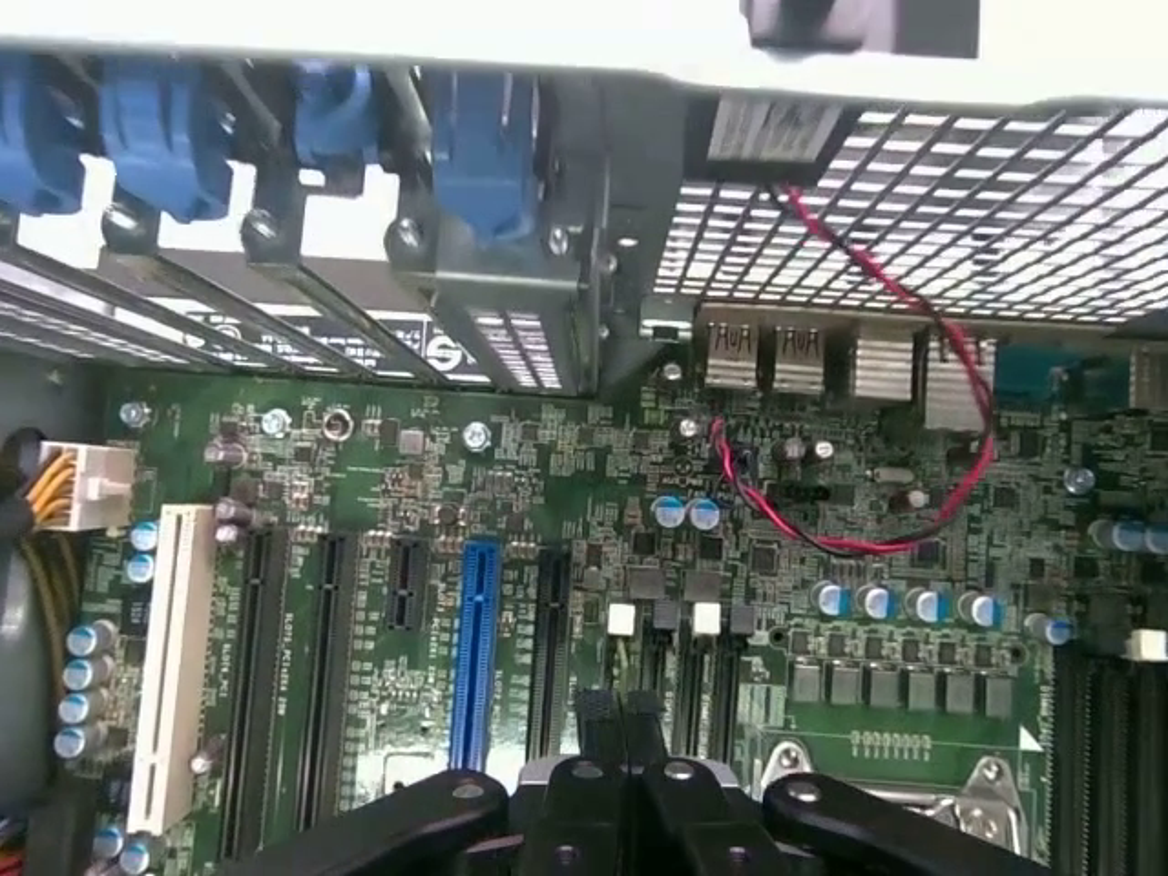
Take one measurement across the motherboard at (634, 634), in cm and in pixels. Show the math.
Real size ~ 23.5 cm
Edge pixels: (207, 625), (1061, 643)
Size in pixels = sqrt((1061 - 207)**2 + (643 - 625)**2) = 854 px
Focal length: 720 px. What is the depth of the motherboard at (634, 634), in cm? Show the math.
Depth = focal length * real size / size in pixels = 720 * 23.5 / 854 = 19.8 cm
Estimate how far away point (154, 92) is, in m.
0.084
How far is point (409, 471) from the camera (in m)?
0.205
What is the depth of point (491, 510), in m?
0.204
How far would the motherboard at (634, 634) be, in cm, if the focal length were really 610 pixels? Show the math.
Depth = focal length * real size / size in pixels = 610 * 23.5 / 854 = 16.8 cm
